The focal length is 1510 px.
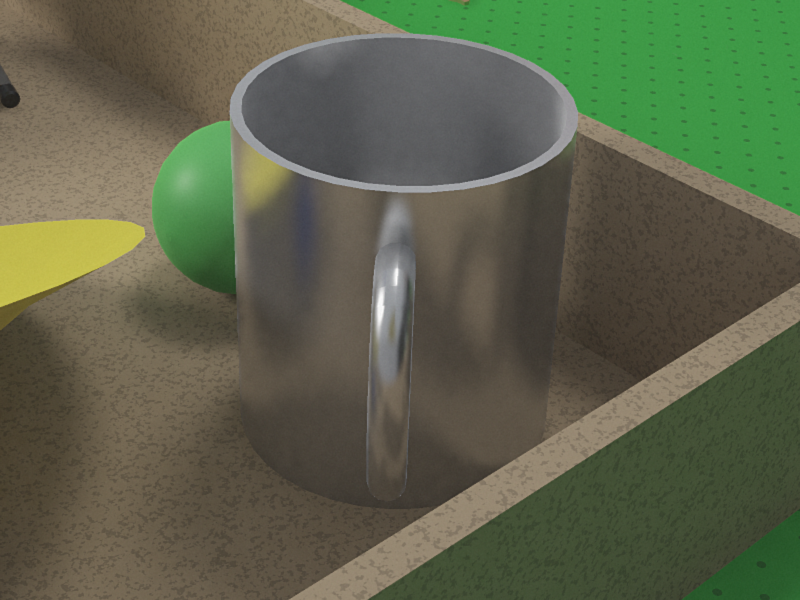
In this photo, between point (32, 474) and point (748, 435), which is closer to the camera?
point (748, 435)

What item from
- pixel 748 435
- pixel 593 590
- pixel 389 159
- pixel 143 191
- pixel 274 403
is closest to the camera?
pixel 593 590

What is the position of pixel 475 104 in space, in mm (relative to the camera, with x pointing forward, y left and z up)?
(437, -22, 57)

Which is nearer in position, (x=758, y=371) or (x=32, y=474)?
(x=758, y=371)

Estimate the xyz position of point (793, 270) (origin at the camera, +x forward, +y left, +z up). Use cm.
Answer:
(40.7, -10.6, 0.8)

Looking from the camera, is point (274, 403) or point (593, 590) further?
point (274, 403)

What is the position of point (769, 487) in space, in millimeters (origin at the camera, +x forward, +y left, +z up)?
(402, -98, -50)

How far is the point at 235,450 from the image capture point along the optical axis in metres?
0.433

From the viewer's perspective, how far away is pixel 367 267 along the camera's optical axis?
14.62 inches

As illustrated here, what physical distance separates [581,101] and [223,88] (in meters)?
0.153

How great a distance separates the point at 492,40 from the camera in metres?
0.680

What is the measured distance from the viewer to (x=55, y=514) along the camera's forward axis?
0.409 metres

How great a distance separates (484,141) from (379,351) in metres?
0.115

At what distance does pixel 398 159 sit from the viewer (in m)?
0.454

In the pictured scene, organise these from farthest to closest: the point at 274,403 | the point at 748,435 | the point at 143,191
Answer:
1. the point at 143,191
2. the point at 274,403
3. the point at 748,435

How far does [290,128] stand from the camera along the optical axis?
0.432 metres

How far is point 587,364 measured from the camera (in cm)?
47.3

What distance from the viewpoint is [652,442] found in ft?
1.122

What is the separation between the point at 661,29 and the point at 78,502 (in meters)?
0.395

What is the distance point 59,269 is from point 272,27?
15.9 cm

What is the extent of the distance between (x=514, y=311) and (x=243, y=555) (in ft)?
0.315

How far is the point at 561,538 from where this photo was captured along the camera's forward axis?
33.1cm

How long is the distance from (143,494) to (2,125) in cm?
23.0
